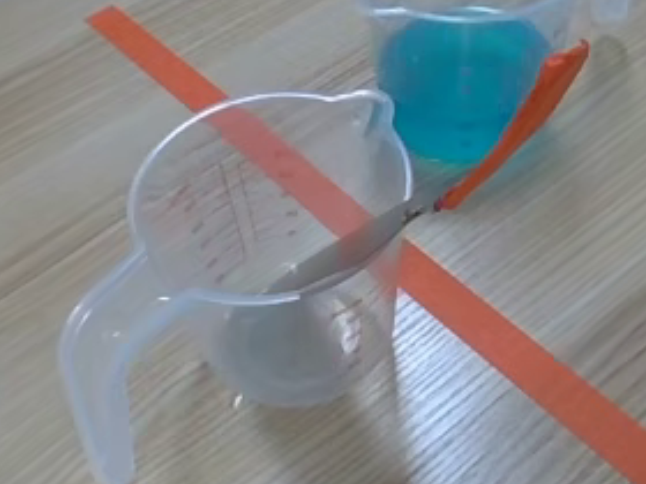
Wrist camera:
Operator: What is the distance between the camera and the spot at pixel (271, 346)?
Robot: 30.2 centimeters
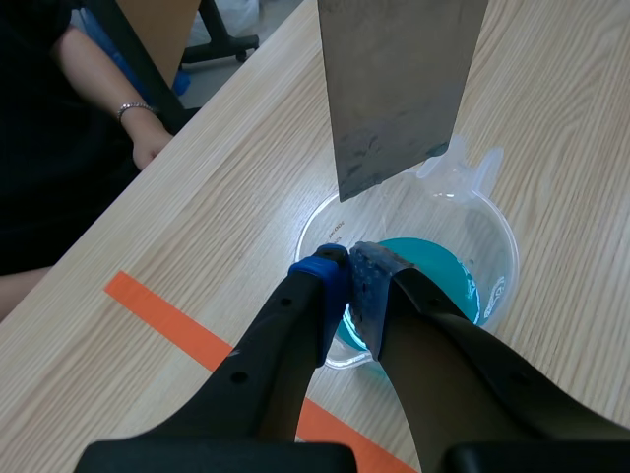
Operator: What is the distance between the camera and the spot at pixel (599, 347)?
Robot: 21.2 centimeters
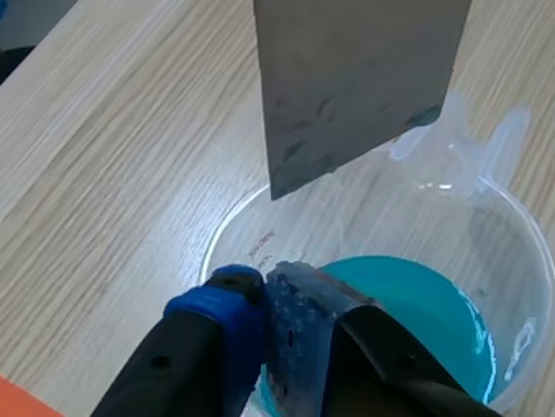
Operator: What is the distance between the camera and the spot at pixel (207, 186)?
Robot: 32.1 centimeters
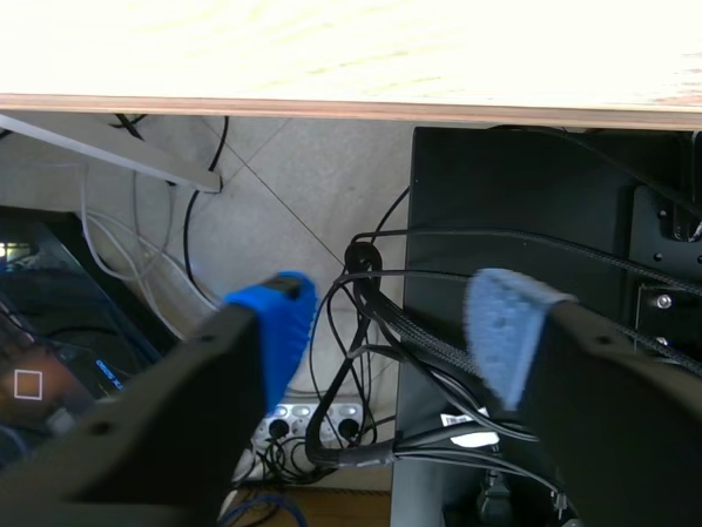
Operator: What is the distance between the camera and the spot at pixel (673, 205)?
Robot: 32.3 centimeters
